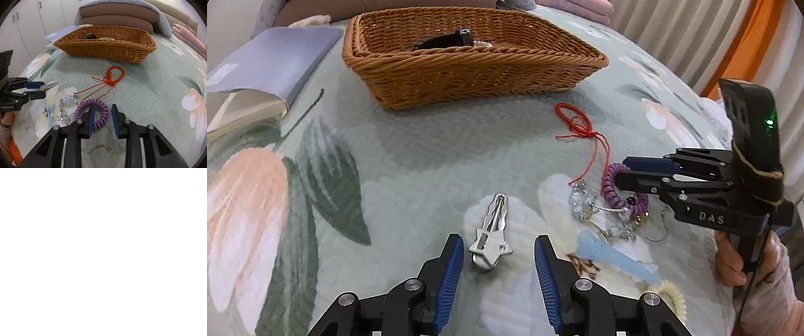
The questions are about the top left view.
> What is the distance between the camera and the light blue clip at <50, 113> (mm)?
112
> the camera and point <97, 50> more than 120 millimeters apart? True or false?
True.
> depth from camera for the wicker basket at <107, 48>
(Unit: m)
0.158
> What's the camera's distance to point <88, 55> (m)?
0.210
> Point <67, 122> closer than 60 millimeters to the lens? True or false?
False.
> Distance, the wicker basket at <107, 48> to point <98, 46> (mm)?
21
